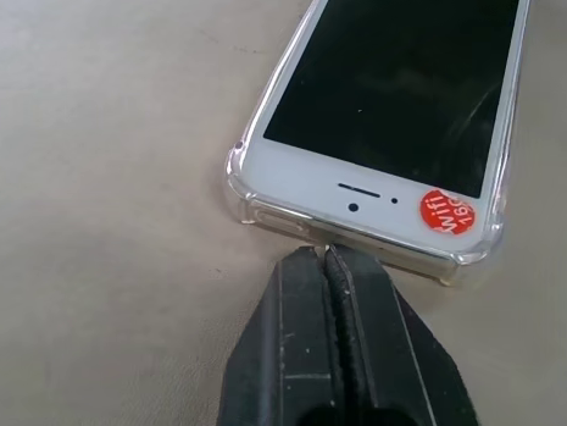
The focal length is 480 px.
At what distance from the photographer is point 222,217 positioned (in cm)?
11.3

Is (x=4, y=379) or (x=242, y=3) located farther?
(x=242, y=3)

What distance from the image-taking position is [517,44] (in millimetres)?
135

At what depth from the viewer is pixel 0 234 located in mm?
107

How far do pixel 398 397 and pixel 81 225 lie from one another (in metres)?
0.082

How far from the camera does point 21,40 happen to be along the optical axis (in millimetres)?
146

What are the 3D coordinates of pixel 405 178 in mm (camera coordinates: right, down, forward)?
(28, -8, 112)

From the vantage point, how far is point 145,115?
0.423ft

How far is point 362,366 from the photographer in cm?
6.0

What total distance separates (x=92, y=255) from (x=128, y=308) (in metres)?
0.016

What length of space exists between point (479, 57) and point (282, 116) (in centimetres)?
5.7

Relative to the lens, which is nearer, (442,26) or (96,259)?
(96,259)

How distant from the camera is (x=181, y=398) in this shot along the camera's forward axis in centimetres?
8.7

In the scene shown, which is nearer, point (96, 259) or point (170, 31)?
point (96, 259)

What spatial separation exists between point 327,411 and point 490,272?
0.227 feet

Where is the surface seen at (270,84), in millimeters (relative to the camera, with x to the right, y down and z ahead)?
(-3, -33, 125)

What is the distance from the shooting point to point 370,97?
0.409ft
